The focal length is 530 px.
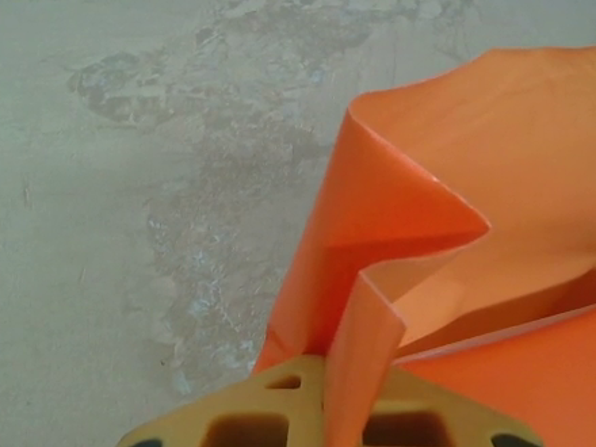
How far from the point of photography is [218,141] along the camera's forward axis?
347 millimetres

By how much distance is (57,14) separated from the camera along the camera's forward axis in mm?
408

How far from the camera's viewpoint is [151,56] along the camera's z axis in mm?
392

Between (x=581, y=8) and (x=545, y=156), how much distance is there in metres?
0.548

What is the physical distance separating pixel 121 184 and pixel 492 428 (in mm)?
284

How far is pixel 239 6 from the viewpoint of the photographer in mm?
451

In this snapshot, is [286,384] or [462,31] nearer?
[286,384]

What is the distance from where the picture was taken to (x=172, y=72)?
1.260 ft

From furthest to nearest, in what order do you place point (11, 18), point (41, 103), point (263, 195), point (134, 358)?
point (11, 18) > point (41, 103) > point (263, 195) > point (134, 358)

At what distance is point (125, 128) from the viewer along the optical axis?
34.4 cm

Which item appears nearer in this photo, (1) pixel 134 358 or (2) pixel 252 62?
(1) pixel 134 358

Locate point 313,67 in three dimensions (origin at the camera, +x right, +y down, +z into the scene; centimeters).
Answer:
(1.2, -12.4, 41.0)

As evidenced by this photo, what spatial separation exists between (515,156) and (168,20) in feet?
1.246

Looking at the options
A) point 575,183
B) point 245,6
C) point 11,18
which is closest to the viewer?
point 575,183

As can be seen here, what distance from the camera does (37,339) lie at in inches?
9.99

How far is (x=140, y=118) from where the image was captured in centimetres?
35.1

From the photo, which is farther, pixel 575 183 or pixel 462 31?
pixel 462 31

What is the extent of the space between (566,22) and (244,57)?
1.139 ft

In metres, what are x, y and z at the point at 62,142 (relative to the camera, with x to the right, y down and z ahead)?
(-0.145, -0.050, 0.329)

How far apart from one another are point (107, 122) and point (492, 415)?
325 mm

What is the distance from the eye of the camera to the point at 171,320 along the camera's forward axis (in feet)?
0.879

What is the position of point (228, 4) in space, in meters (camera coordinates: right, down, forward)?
(-0.061, -0.191, 0.450)

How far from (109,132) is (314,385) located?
0.299 meters
